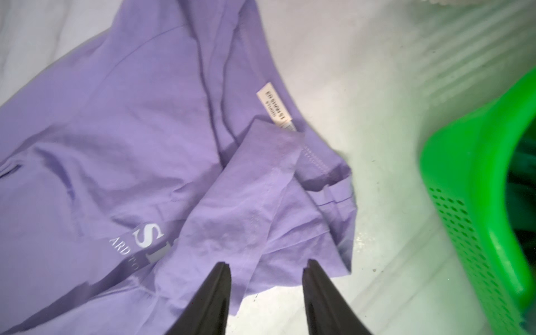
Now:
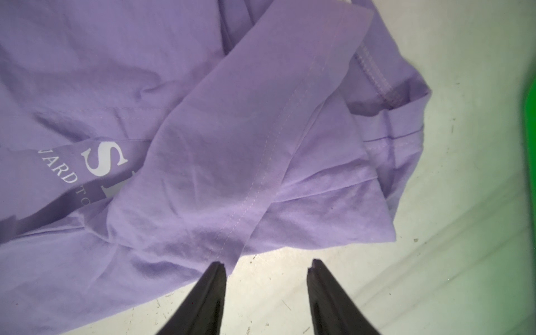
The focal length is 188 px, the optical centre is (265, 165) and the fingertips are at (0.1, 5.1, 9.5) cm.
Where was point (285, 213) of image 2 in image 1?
[272, 261]
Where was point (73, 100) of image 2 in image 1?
[132, 204]
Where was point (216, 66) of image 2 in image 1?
[217, 177]
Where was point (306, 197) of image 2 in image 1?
[285, 248]
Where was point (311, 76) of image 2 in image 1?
[274, 175]
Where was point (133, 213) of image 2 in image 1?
[172, 274]
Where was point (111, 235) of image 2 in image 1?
[157, 290]
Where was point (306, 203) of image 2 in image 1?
[286, 252]
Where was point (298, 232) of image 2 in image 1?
[283, 274]
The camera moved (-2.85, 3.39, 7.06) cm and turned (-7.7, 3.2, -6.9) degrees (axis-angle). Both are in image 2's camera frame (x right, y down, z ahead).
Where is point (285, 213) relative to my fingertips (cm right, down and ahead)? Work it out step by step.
Match in image 1: (272, 261)
Lens distortion: small
With the camera's turn undone = (272, 261) rotated by (7.7, -3.2, 6.9) degrees = (252, 231)
Shift in x = 252 - 285 = -33 px
Pixels from centre = 252 - 265 = -13 px
Depth = (focal length * move right - pixels from centre * move ahead) / shift = (188 * (-2.85) - (-13) * 7.06) / (-33) = (-535.8 - (-91.78)) / (-33) = -444.02 / (-33) = 13.5 cm
Right of the camera ≈ 1.4 cm
Down from the camera ≈ 3.2 cm
Offset = (right, down, depth) - fingertips = (1.4, 3.2, 13.5) - (0.1, 5.1, 9.5) = (1.3, -1.9, 4.0) cm
Is that point where the fingertips would close? no
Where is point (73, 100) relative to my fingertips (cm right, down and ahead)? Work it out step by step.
Match in image 1: (132, 204)
Lens distortion: small, but non-square pixels can throw off triangulation
Depth ≈ 12.4 cm
Right of the camera ≈ -12.7 cm
Down from the camera ≈ -4.0 cm
Offset = (right, down, depth) - fingertips = (-12.7, -4.0, 12.4) - (0.1, 5.1, 9.5) = (-12.8, -9.1, 2.9) cm
Is that point where the fingertips would close? no
